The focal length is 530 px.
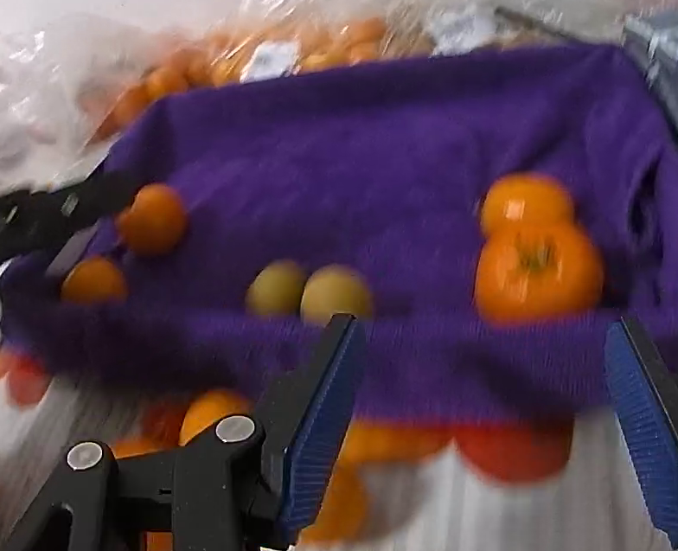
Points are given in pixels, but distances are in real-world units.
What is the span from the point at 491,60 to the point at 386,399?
8.36 inches

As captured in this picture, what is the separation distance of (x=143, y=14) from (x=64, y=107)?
0.690 feet

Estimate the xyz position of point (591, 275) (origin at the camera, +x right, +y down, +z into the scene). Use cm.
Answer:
(7.8, 0.1, 15.3)

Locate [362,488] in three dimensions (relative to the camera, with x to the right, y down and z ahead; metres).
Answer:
(0.004, 0.063, 0.150)

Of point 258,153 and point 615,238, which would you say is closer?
point 615,238

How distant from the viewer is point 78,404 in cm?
23.2

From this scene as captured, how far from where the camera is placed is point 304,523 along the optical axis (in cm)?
7.8

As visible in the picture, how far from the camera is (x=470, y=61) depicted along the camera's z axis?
288 mm

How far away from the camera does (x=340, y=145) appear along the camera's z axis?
0.31m

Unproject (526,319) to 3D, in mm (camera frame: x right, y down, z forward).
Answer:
(56, 14, 155)

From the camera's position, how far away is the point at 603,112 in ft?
0.76

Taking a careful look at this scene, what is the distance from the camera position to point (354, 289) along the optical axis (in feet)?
0.65

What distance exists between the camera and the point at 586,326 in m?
0.14

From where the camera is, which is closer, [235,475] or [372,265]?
[235,475]

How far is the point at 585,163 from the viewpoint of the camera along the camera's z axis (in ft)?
0.74

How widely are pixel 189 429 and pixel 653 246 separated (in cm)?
17.2

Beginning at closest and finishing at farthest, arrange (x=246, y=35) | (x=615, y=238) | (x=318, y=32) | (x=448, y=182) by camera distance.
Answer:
1. (x=615, y=238)
2. (x=448, y=182)
3. (x=318, y=32)
4. (x=246, y=35)

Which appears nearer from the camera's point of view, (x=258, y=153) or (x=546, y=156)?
(x=546, y=156)

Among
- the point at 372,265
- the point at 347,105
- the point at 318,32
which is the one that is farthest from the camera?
the point at 318,32

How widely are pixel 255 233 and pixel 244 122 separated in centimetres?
11.6

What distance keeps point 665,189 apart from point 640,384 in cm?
11.4

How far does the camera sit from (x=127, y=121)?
17.57 inches

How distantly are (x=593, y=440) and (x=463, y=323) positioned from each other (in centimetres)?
5.7
